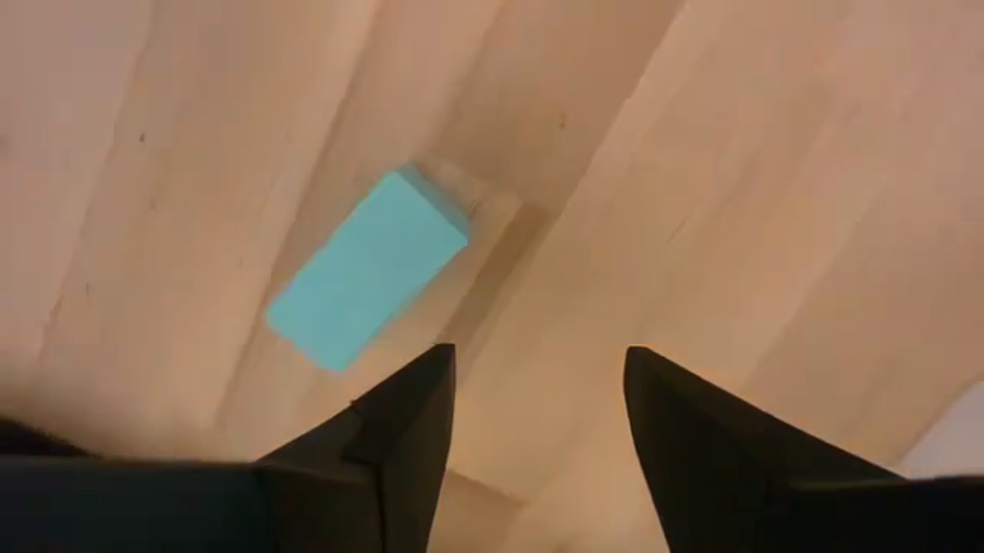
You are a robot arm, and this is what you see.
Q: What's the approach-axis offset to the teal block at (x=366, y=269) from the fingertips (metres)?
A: Approx. 0.046 m.
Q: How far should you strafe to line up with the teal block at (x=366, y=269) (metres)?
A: Should be 0.050 m to the left.
